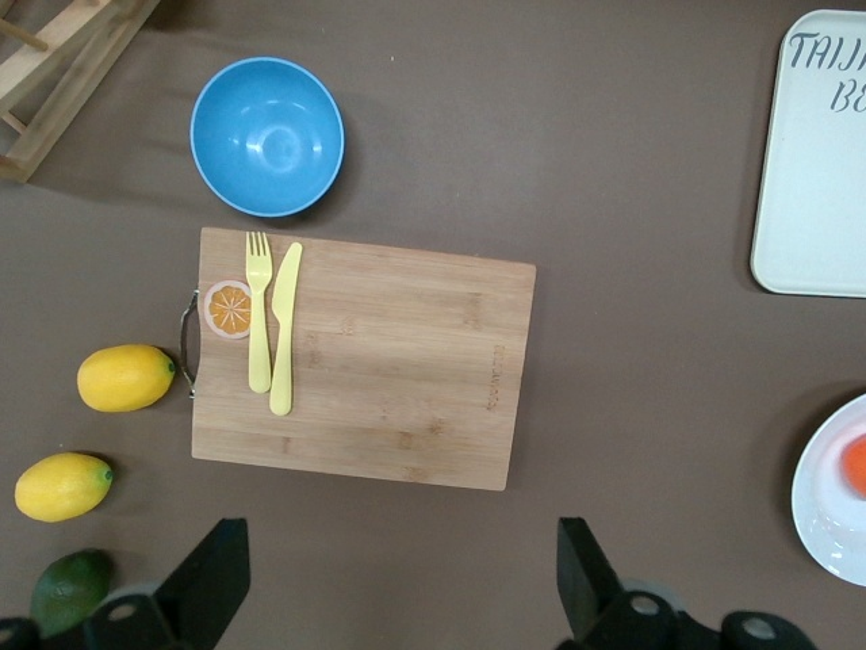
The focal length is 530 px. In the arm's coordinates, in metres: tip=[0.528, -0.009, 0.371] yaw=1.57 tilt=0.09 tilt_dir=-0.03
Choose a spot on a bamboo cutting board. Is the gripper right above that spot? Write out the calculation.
Bamboo cutting board: at (410, 337)
Going straight down, the gripper lands at: (428, 327)
Gap right in the picture ≈ -0.018 m
Gap up in the picture ≈ -0.011 m
Picture right, in the arm's axes = (cos(yaw), sin(yaw)) = (cos(1.57), sin(1.57)) = (0.001, 1.000)
Picture up, in the arm's axes = (-sin(yaw), cos(yaw)) = (-1.000, 0.001)
Move = gap right * picture right + gap up * picture up = -0.018 * (0.001, 1.000) + (-0.011) * (-1.000, 0.001) = (0.011, -0.018) m
New position = tip + move = (0.528, -0.009) + (0.011, -0.018) = (0.539, -0.027) m
Distance to move = sqrt(0.011^2 + (-0.018)^2) = 0.021 m
Lined up (within 0.02 m)? 0.021 >= 0.02, so no
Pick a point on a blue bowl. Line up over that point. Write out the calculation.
Blue bowl: at (265, 129)
Going straight down, the gripper lands at: (428, 327)
Gap right in the picture ≈ -0.150 m
Gap up in the picture ≈ 0.192 m
Picture right, in the arm's axes = (cos(yaw), sin(yaw)) = (cos(1.57), sin(1.57)) = (0.001, 1.000)
Picture up, in the arm's axes = (-sin(yaw), cos(yaw)) = (-1.000, 0.001)
Move = gap right * picture right + gap up * picture up = -0.150 * (0.001, 1.000) + 0.192 * (-1.000, 0.001) = (-0.192, -0.150) m
New position = tip + move = (0.528, -0.009) + (-0.192, -0.150) = (0.336, -0.159) m
Distance to move = sqrt((-0.192)^2 + (-0.150)^2) = 0.244 m
Already lined up (within 0.02 m)? 0.244 >= 0.02, so no
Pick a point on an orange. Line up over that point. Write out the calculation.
Orange: at (226, 298)
Going straight down, the gripper lands at: (428, 327)
Gap right in the picture ≈ -0.197 m
Gap up in the picture ≈ 0.032 m
Picture right, in the arm's axes = (cos(yaw), sin(yaw)) = (cos(1.57), sin(1.57)) = (0.001, 1.000)
Picture up, in the arm's axes = (-sin(yaw), cos(yaw)) = (-1.000, 0.001)
Move = gap right * picture right + gap up * picture up = -0.197 * (0.001, 1.000) + 0.032 * (-1.000, 0.001) = (-0.032, -0.197) m
New position = tip + move = (0.528, -0.009) + (-0.032, -0.197) = (0.496, -0.206) m
Distance to move = sqrt((-0.032)^2 + (-0.197)^2) = 0.200 m
Already lined up (within 0.02 m)? 0.200 >= 0.02, so no
